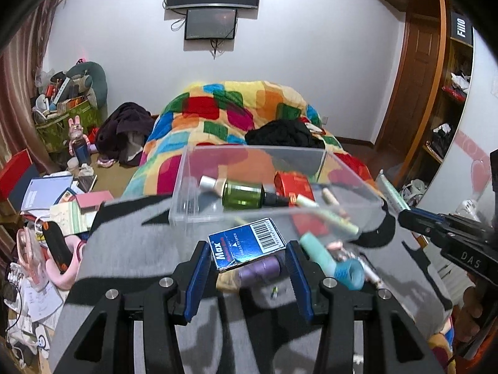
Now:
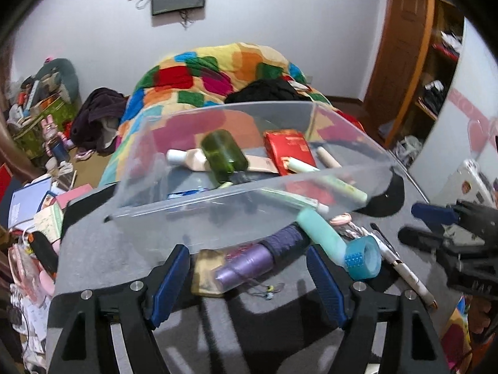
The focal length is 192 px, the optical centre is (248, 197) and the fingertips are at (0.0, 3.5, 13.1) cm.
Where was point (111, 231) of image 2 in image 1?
[148, 233]
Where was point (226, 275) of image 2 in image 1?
[245, 275]
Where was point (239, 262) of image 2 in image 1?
[255, 267]
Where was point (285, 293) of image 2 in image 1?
[286, 295]
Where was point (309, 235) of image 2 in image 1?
[308, 253]
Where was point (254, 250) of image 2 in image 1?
[267, 259]
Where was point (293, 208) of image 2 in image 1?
[297, 232]
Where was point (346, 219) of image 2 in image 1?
[339, 245]
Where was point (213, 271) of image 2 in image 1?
[234, 272]
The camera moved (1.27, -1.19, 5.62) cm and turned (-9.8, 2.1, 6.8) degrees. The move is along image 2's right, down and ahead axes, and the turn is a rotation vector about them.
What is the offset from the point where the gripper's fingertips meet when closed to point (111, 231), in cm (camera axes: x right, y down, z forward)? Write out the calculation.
Same point in image 1: (148, 233)
Lens distortion: too large to triangulate
Estimated depth ~ 16.1 cm
Right of the camera ~ -14.3 cm
Down from the camera ~ 3.5 cm
Offset = (right, down, depth) - fingertips = (-14.3, 3.5, 16.1) - (0.0, 3.5, 13.1) = (-14.3, 0.0, 3.0) cm
Between the fingers? no
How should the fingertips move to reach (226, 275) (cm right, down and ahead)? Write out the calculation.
Same point in image 1: (245, 275)
Lens distortion: small
Corrected for the turn = (245, 275) rotated by (9.8, -2.1, -6.8) degrees = (245, 239)
Disparity in y = 239 - 275 = -36 px
Pixels from centre = 239 - 197 = 42 px
Depth = (focal length * move down - pixels from centre * move ahead) / disparity = (192 * (-1.19) - 42 * 5.62) / (-36) = (-228.48 - 236.04) / (-36) = -464.52 / (-36) = 12.9 cm
Right of the camera ~ -1.6 cm
Down from the camera ~ 5.6 cm
Offset = (right, down, depth) - fingertips = (-1.6, 5.6, 12.9) - (0.0, 3.5, 13.1) = (-1.6, 2.1, -0.2) cm
Between the fingers? no
